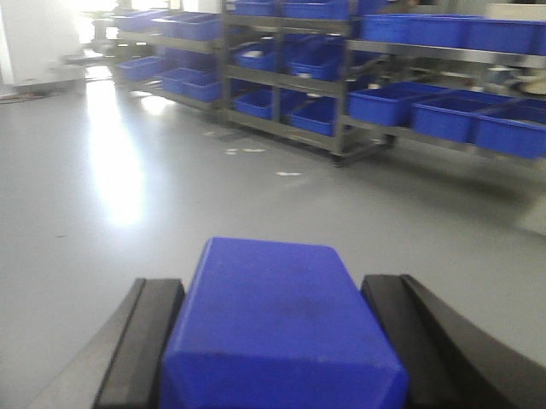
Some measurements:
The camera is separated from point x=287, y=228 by 2.20m.
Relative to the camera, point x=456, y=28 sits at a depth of 2.31m.
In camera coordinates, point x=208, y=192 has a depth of 2.67m.
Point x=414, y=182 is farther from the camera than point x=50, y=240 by 0.63m.
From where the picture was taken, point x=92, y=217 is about 2.35m away.
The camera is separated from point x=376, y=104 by 2.67m.
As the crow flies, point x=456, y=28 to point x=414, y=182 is 0.95m.
